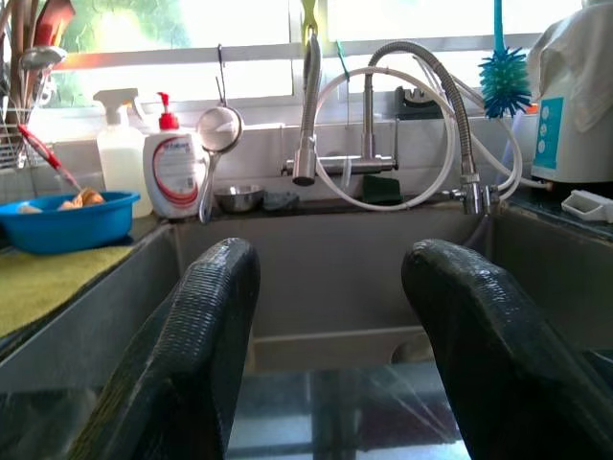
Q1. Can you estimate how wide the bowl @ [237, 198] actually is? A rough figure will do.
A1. 7 centimetres

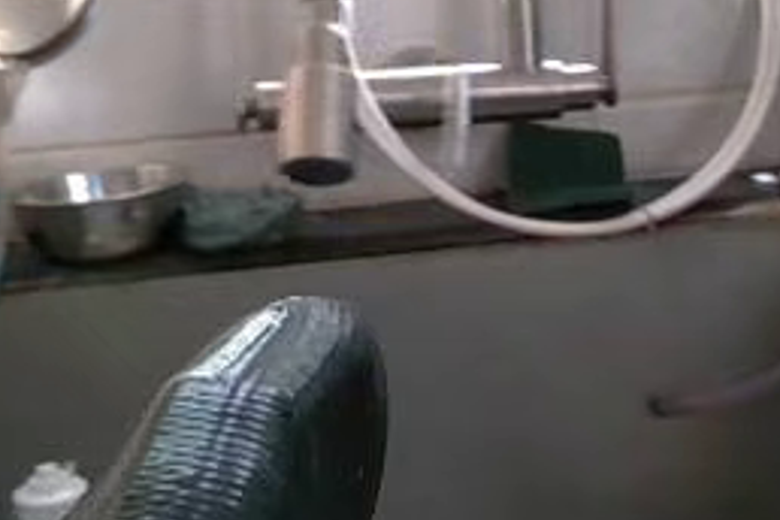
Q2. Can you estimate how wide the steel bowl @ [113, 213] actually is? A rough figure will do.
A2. 7 centimetres

